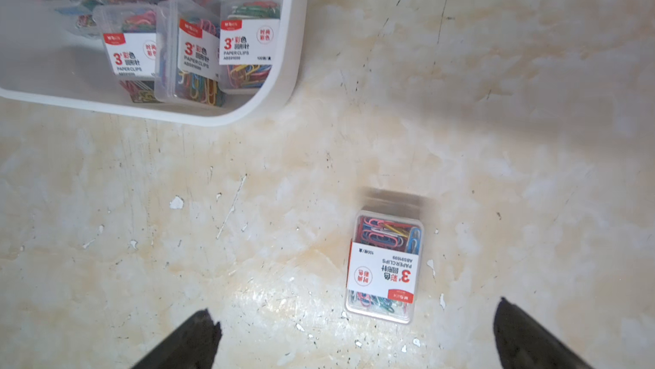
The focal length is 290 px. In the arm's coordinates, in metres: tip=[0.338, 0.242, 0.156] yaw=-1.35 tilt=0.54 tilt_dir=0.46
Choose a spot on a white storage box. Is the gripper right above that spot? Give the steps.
White storage box: pixel (33, 61)
Where the gripper would land: (379, 245)
Gap right in the image ≈ -0.286 m
Gap up in the image ≈ 0.132 m
Image right, in the arm's axes = (cos(yaw), sin(yaw)) = (cos(-1.35), sin(-1.35)) = (0.219, -0.976)
Image up, in the arm's axes = (-sin(yaw), cos(yaw)) = (0.976, 0.219)
Move = gap right × image right + gap up × image up = -0.286 × (0.219, -0.976) + 0.132 × (0.976, 0.219) = (0.066, 0.308) m
Target = tip + move = (0.338, 0.242) + (0.066, 0.308) = (0.404, 0.550) m
Distance to move = √(0.066² + 0.308²) = 0.315 m
Lined up (within 0.02 m)? 0.315 ≥ 0.02, so no
